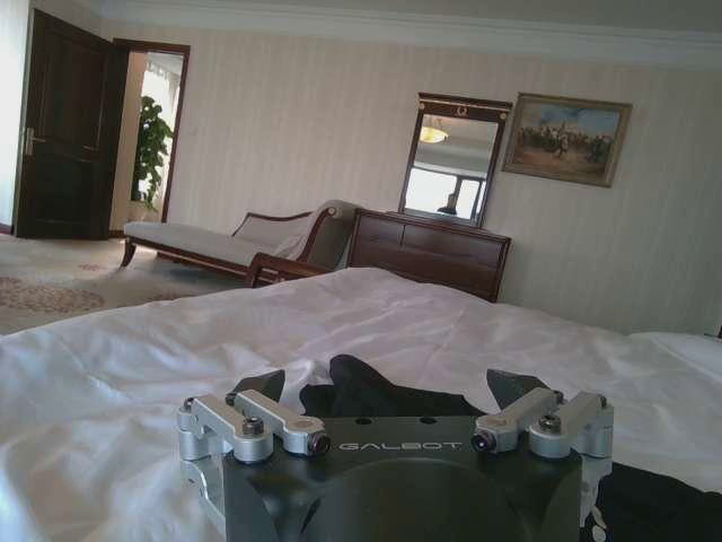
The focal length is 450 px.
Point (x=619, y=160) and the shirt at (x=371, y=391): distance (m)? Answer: about 3.361 meters
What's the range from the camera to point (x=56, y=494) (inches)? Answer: about 12.4 inches
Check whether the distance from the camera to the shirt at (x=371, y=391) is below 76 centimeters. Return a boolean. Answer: true
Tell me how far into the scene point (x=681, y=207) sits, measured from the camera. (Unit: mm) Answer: about 3036 millimeters
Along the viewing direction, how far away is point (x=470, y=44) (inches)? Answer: about 131.9 inches
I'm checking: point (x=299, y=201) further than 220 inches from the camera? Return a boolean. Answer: false
